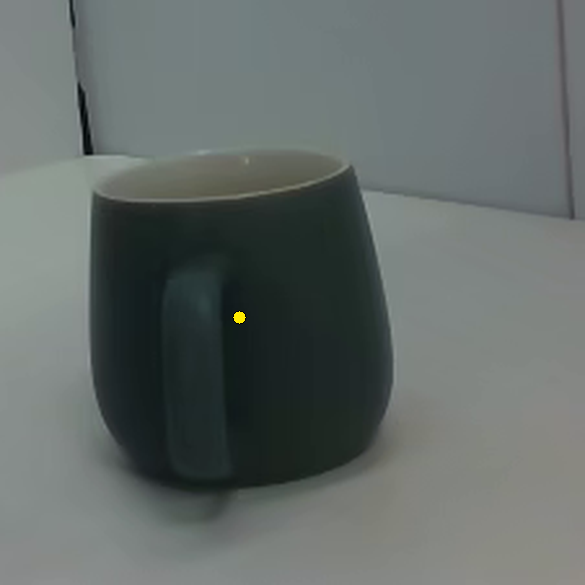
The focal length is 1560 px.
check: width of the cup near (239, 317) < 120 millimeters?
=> yep
